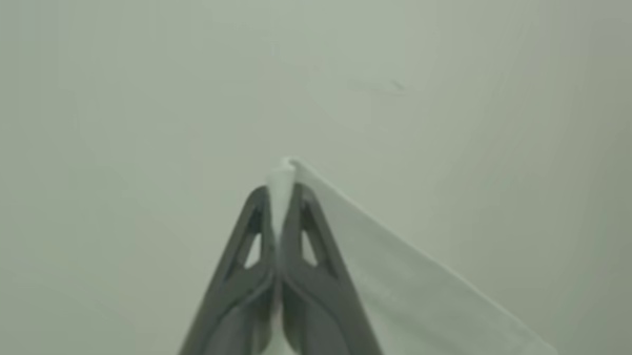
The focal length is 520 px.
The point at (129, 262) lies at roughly 0.43 m from the camera.
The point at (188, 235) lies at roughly 0.46 m from the camera.
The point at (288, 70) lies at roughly 0.52 m from the camera.
